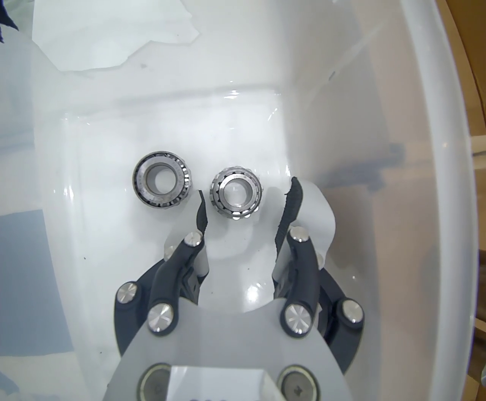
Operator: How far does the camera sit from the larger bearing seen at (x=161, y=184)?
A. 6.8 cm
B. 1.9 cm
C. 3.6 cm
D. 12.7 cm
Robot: D
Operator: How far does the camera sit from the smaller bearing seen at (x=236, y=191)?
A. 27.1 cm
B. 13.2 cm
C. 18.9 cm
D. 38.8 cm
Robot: B
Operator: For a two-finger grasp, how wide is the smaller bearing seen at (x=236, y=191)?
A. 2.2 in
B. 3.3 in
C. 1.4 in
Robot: C
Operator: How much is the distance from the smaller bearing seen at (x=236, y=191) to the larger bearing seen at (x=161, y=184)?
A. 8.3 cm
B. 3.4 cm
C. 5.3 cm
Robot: C
